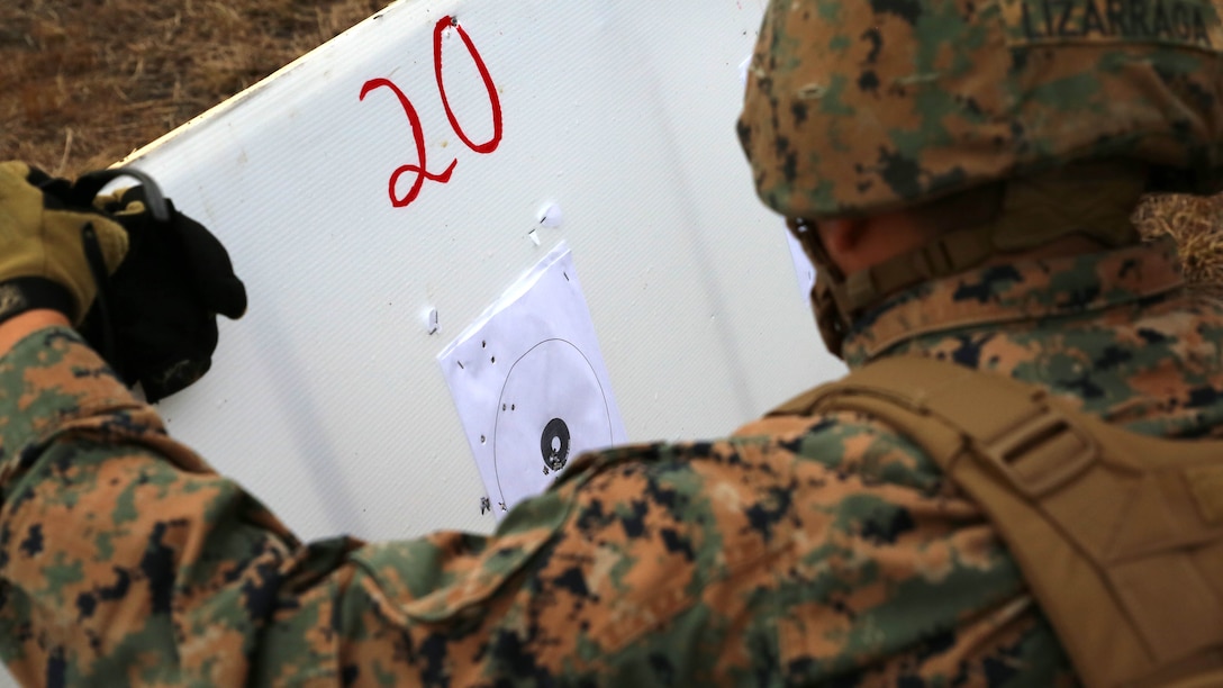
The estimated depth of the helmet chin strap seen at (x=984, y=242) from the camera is 122 centimeters.
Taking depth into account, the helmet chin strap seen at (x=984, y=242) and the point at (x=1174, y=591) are 28 centimeters apart.
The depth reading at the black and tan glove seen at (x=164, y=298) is 134 centimeters.
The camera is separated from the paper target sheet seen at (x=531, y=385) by 175 centimeters.
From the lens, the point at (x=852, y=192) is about 122 centimeters away.
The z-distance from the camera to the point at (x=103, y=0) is 228 centimeters.
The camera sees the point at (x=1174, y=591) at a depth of 107 centimeters.
